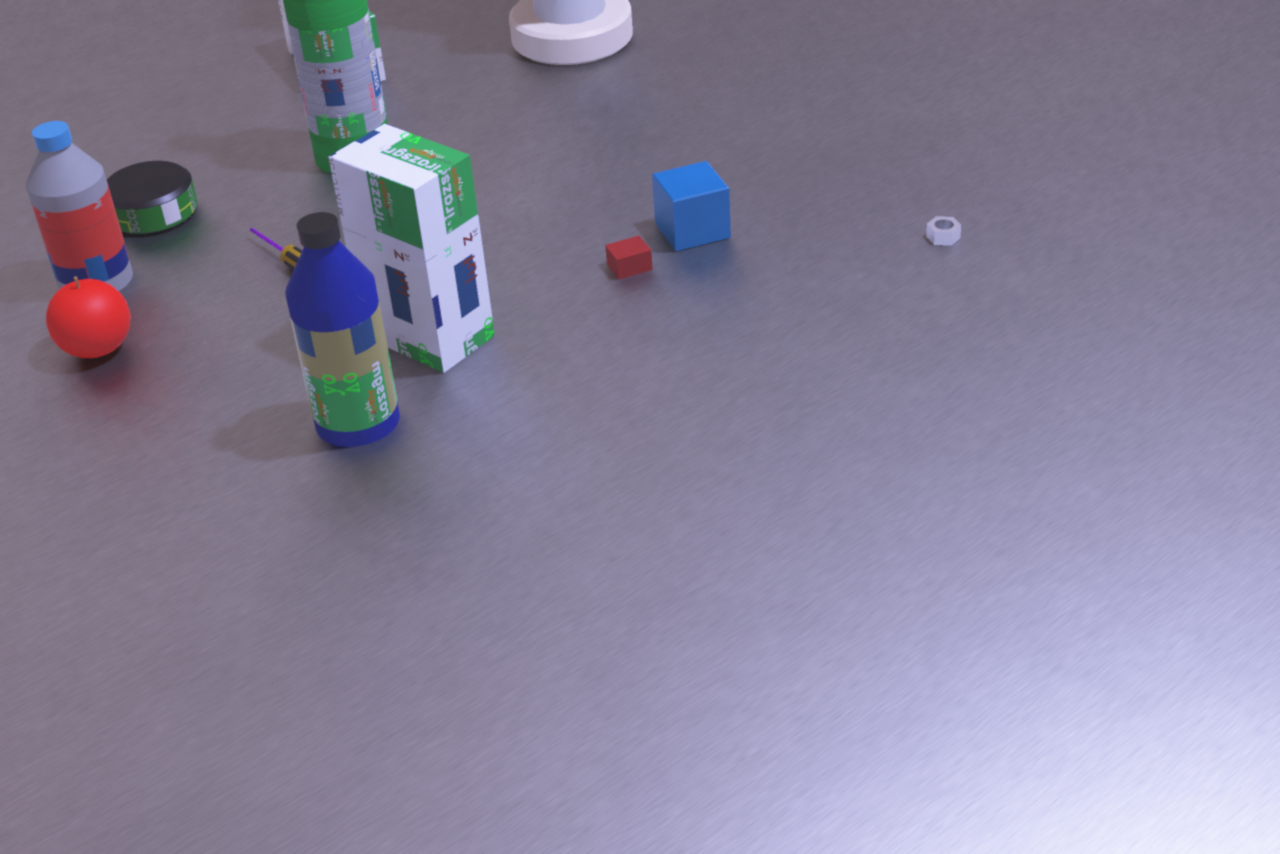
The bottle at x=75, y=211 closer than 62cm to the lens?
No
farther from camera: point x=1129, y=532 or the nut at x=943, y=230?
The nut at x=943, y=230, I'd say.
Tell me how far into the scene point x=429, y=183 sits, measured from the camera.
Approximately 132cm.
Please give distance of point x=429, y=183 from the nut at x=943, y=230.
About 47cm apart.
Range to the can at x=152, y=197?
It's about 160cm away.
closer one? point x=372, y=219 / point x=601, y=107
Point x=372, y=219, I think.
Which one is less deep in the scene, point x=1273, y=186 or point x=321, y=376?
Closer: point x=321, y=376
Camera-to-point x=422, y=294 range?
Roughly 138cm.
